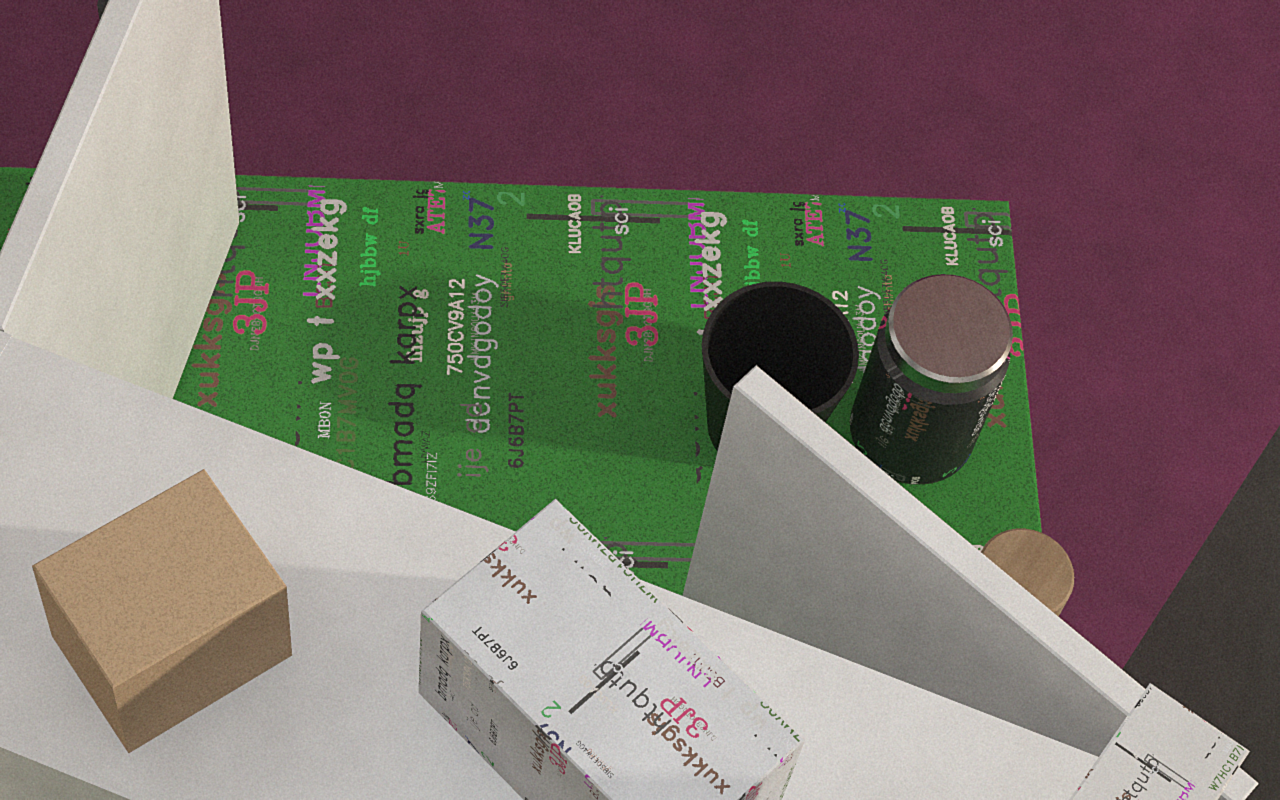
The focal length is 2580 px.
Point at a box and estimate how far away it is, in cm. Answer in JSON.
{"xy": [165, 609], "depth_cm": 91.4}
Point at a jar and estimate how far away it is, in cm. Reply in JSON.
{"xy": [931, 378], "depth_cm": 129.3}
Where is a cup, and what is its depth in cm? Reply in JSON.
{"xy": [780, 346], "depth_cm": 138.4}
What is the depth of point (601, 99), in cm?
242.5
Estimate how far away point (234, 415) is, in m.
1.377
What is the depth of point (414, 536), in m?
1.008
